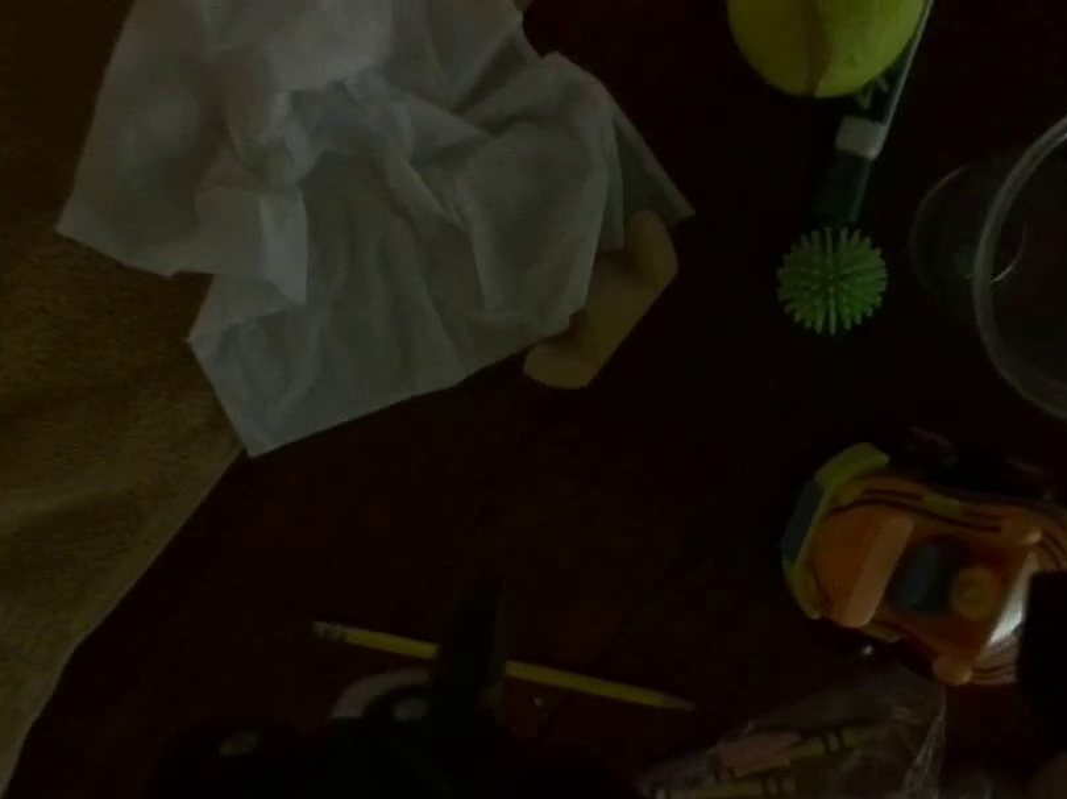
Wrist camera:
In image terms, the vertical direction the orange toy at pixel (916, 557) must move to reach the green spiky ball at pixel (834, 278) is up.
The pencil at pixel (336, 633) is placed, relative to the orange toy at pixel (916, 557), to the left in this shot.
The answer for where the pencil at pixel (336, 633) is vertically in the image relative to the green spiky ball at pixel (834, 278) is down.
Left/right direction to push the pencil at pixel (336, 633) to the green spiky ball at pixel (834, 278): right.
